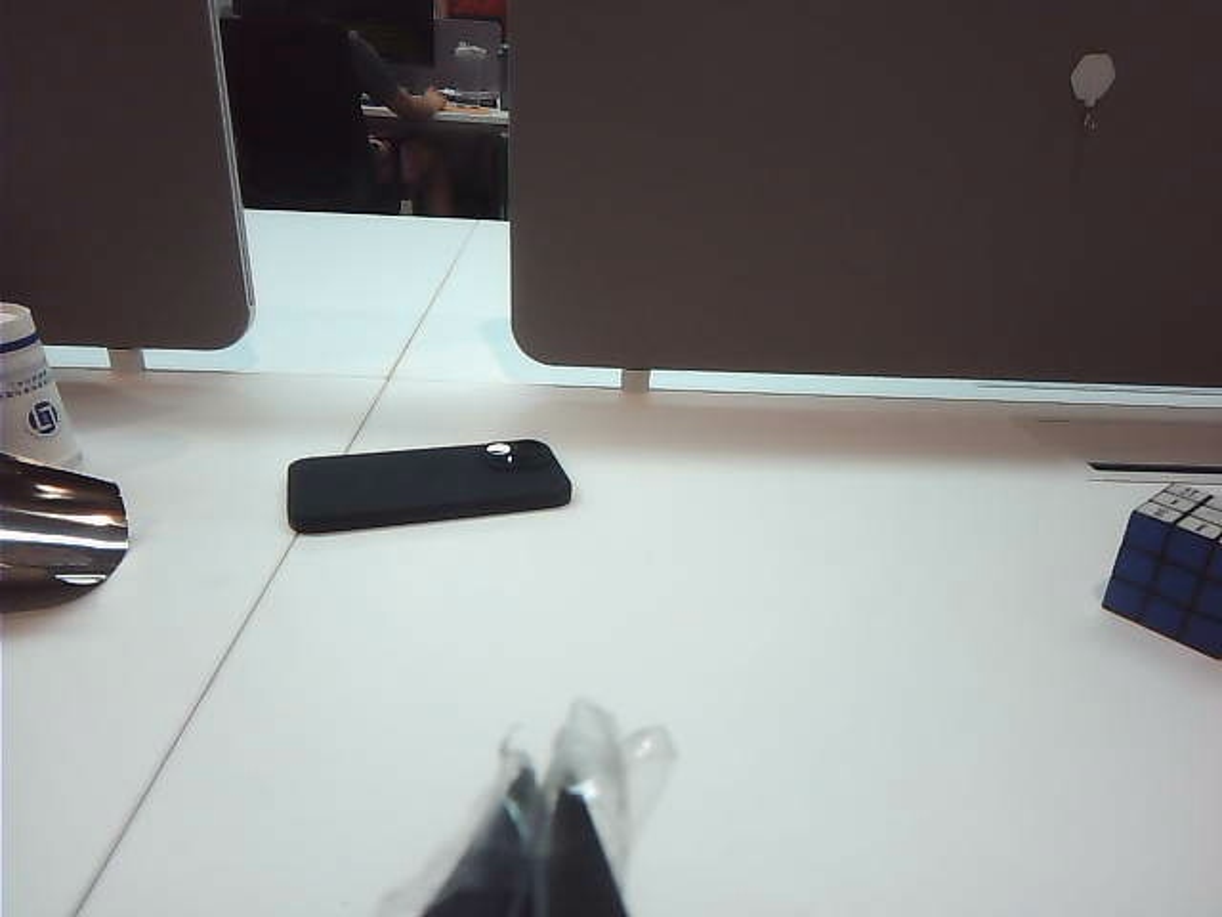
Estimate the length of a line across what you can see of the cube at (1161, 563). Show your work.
True size ≈ 7.3 cm
Edges: (1161, 490), (1161, 635)
Size in the image = 635 - 490 = 145 px
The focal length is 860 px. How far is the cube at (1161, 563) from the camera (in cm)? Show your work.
Depth = focal length × true size / size in the image = 860 × 7.3 / 145 = 43.3 cm
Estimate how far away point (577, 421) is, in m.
0.65
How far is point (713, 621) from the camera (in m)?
0.42
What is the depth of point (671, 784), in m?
0.33
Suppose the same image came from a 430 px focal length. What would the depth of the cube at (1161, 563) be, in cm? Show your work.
Depth = focal length × true size / size in the image = 430 × 7.3 / 145 = 21.6 cm
